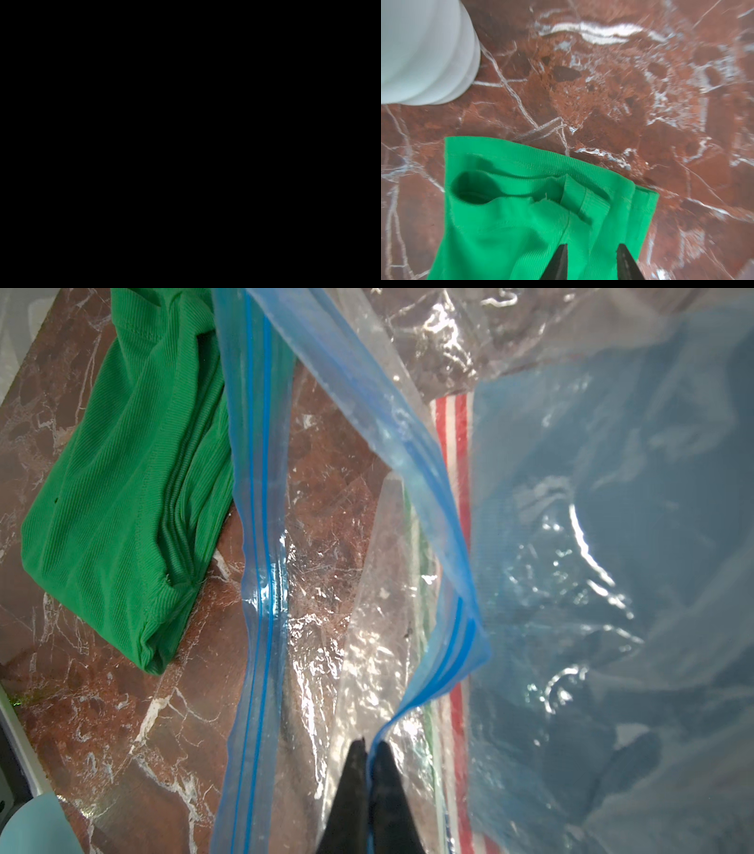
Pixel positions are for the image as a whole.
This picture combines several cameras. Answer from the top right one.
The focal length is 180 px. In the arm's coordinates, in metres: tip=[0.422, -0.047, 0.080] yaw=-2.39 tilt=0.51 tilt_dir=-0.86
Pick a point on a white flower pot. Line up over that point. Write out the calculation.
White flower pot: at (404, 51)
Spot straight below the gripper: (590, 225)
Gap right in the image ≈ -0.103 m
Gap up in the image ≈ 0.105 m
Image right, in the arm's axes = (cos(yaw), sin(yaw)) = (cos(-2.39), sin(-2.39)) = (-0.731, -0.683)
Image up, in the arm's axes = (-sin(yaw), cos(yaw)) = (0.683, -0.731)
Move = gap right × image right + gap up × image up = -0.103 × (-0.731, -0.683) + 0.105 × (0.683, -0.731) = (0.147, -0.006) m
New position = tip + move = (0.422, -0.047) + (0.147, -0.006) = (0.569, -0.053) m
Length of the move = √(0.147² + (-0.006)²) = 0.147 m
Lined up before moving (within 0.02 m)? 0.147 ≥ 0.02, so no
